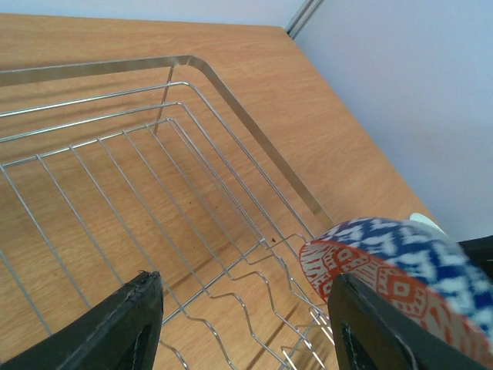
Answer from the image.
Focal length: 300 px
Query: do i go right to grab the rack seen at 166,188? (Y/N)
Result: N
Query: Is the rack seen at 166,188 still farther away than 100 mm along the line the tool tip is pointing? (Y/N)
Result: Y
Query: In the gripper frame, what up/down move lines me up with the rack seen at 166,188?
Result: 91 mm down
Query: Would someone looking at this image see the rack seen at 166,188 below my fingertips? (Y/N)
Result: N
